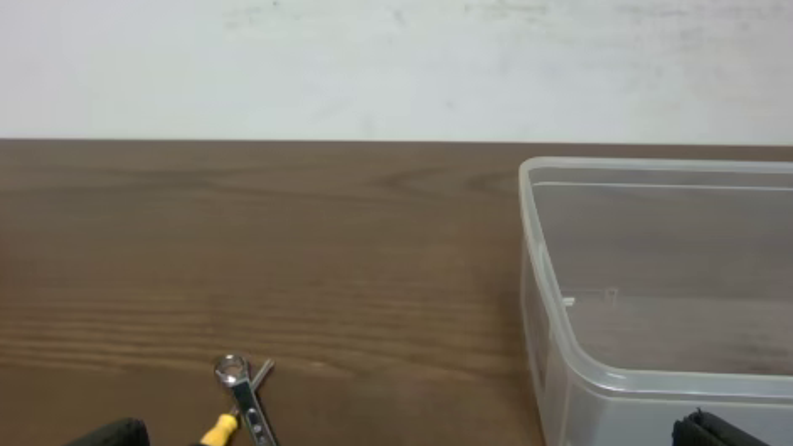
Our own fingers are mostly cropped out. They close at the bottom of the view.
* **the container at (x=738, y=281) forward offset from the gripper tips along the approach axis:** 26 centimetres
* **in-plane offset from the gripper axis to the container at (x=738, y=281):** Right 22 centimetres, down 12 centimetres
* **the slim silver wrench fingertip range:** 27 centimetres
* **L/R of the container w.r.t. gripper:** Right
